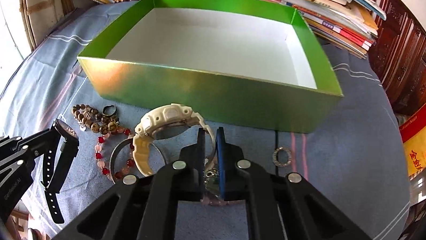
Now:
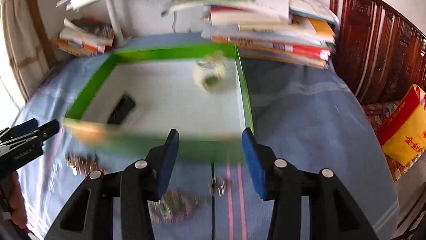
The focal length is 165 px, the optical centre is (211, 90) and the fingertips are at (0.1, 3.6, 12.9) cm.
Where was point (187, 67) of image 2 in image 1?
[239, 21]
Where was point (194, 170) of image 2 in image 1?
[254, 134]
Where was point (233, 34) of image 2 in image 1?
[290, 0]
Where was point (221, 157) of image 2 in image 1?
[285, 126]
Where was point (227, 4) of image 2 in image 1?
out of view
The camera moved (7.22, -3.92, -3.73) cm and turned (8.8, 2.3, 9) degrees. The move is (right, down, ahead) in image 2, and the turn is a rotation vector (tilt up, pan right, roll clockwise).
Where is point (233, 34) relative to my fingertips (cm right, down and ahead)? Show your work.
Same point in image 1: (290, 0)
Lens distortion: too large to triangulate
Depth ≈ 33.4 cm
Right of the camera ≈ 4.7 cm
Down from the camera ≈ -11.9 cm
Offset = (right, down, depth) - fingertips = (4.7, -11.9, 33.4) - (0.1, 3.6, 12.9) = (4.6, -15.5, 20.5) cm
Between the fingers? no
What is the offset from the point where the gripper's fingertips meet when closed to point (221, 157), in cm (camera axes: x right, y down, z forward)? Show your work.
Same point in image 1: (285, 126)
Lens distortion: too large to triangulate
Depth ≈ 19.0 cm
Right of the camera ≈ 1.2 cm
Down from the camera ≈ 8.2 cm
Offset = (right, down, depth) - fingertips = (1.2, 8.2, 19.0) - (0.1, 3.6, 12.9) = (1.1, 4.6, 6.1) cm
Between the fingers? no
